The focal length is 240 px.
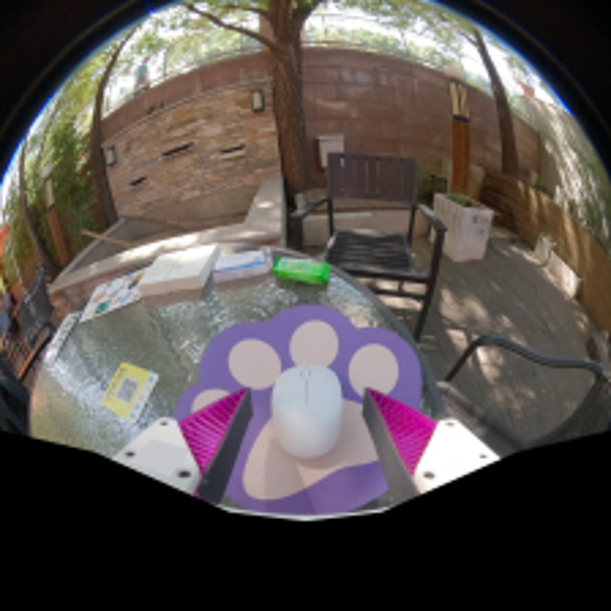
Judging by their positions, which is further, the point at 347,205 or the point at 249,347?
the point at 347,205

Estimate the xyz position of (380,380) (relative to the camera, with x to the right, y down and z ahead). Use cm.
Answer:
(7.8, 7.9, 23.3)

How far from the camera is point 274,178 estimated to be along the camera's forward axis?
2.634 metres

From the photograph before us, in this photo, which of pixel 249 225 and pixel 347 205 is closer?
pixel 249 225

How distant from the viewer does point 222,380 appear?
0.247 meters

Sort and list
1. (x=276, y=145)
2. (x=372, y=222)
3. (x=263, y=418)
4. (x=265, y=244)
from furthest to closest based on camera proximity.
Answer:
(x=276, y=145)
(x=372, y=222)
(x=265, y=244)
(x=263, y=418)

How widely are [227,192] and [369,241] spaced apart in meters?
2.344

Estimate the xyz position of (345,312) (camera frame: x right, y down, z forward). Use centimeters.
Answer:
(5.3, 1.0, 32.0)

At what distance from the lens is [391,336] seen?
27.6cm

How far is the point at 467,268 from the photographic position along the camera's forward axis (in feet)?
5.595

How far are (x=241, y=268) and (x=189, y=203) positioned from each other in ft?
10.016

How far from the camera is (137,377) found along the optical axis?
9.88 inches

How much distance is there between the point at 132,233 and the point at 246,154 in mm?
2085

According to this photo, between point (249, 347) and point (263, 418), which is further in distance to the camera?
point (249, 347)

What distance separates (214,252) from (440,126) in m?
3.950

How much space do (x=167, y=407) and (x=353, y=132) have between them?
3476mm

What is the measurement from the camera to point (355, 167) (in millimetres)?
1080

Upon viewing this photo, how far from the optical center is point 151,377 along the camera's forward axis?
252mm

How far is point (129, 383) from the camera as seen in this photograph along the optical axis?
0.243 meters

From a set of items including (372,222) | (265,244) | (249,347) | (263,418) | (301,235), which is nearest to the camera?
(263,418)

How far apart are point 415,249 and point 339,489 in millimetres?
2290

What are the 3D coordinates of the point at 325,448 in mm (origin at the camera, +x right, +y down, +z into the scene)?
(16, 119, 171)

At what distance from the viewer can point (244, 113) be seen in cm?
207.6
